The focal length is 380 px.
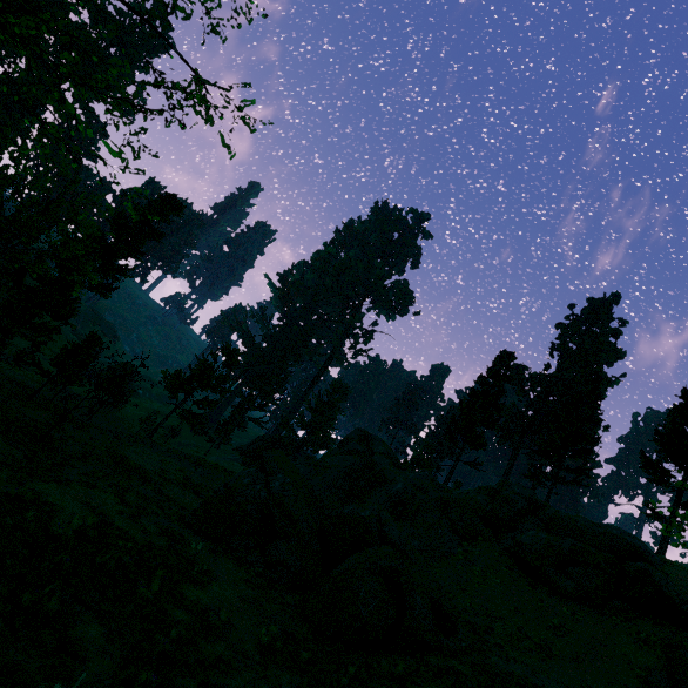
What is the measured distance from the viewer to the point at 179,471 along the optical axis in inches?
1096

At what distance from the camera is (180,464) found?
103ft

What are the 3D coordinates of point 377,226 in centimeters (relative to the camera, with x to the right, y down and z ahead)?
(654, -2297, 7333)

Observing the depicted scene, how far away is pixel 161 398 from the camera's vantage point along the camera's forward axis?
2642 inches

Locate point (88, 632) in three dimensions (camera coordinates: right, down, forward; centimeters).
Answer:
(-467, 527, 686)

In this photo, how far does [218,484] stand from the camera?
32.0 m

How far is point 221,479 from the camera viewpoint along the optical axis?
32813 millimetres

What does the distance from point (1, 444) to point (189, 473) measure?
16112 mm

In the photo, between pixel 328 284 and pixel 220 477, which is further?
pixel 328 284

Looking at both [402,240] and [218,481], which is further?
[402,240]

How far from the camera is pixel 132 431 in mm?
45486

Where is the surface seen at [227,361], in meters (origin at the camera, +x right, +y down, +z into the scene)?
(-11.22, 1.62, 36.32)

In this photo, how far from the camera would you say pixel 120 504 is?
14563 millimetres

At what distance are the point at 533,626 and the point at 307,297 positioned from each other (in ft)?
215

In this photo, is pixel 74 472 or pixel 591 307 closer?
pixel 74 472

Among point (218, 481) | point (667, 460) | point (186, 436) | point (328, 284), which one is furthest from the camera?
point (328, 284)

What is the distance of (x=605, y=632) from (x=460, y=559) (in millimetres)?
7551

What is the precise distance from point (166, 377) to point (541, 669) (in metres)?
31.9

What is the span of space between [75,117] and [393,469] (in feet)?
95.8

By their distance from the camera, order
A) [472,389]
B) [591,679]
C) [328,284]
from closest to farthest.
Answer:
1. [591,679]
2. [472,389]
3. [328,284]

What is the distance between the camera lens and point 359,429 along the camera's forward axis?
3764cm

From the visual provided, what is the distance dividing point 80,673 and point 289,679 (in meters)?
5.43

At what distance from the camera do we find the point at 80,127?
29.8 ft
